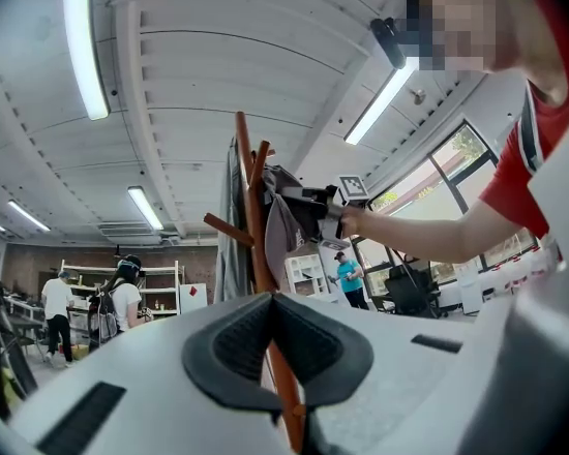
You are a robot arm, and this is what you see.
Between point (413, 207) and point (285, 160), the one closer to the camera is point (285, 160).
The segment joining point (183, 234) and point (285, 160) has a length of 275 centimetres.
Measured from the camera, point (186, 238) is 325 centimetres away.
